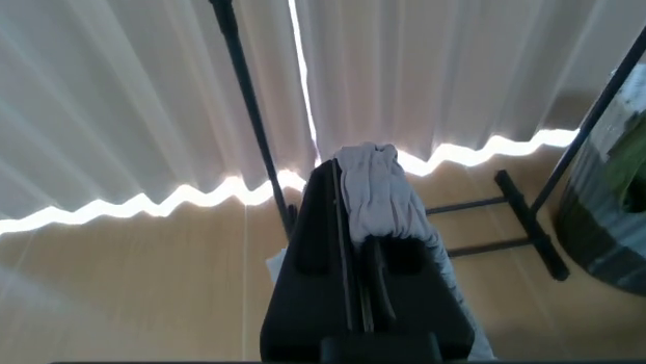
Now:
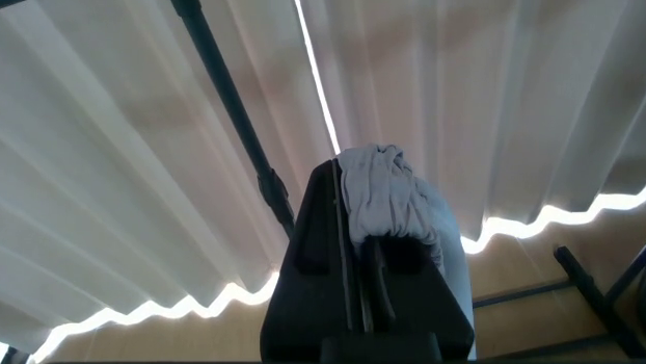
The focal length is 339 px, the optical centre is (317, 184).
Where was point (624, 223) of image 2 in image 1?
[558, 154]
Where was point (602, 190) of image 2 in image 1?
[543, 125]
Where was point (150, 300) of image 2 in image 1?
[99, 197]
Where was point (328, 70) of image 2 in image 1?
out of view
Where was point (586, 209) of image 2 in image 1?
[528, 140]
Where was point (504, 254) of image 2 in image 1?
[450, 176]
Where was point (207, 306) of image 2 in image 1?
[158, 203]
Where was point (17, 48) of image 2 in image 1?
out of view
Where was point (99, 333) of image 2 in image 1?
[38, 233]
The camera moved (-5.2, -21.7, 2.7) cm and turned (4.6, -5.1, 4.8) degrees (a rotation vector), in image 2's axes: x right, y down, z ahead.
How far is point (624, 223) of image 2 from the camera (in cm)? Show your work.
In image 1: (558, 154)
Lens distortion: too large to triangulate
Depth ≈ 108.0 cm
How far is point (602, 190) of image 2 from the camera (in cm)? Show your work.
In image 1: (543, 125)
Lens distortion: too large to triangulate
Depth ≈ 106.0 cm
